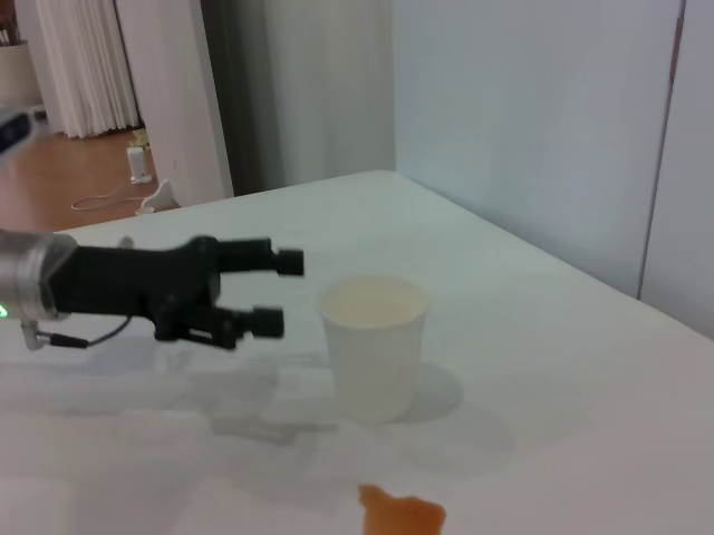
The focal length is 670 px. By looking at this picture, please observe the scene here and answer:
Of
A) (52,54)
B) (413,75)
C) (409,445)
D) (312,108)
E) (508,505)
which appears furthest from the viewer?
(52,54)

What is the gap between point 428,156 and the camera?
86.9cm

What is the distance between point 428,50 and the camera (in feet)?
2.68

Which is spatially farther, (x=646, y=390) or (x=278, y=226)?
(x=278, y=226)

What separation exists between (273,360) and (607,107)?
355mm

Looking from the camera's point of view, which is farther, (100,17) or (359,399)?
(100,17)

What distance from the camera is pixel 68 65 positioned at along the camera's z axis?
3465mm

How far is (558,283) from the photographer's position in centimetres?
62.9

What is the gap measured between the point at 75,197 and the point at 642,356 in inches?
110.48

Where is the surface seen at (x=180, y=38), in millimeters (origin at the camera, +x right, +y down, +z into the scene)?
(-507, -636, 1873)

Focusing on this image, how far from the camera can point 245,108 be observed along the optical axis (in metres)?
1.91

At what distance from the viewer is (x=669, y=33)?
51.6cm

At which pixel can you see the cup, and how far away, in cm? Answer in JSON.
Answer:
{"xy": [373, 347], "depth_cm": 41.3}

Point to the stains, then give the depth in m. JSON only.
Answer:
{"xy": [403, 515], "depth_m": 0.380}

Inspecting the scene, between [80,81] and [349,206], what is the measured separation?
3205 millimetres

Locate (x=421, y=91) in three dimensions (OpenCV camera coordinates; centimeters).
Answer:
(7.1, -22.4, 85.3)

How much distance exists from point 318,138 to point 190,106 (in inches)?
26.55

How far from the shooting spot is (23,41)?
3.59 m

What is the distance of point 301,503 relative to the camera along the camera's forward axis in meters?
0.39
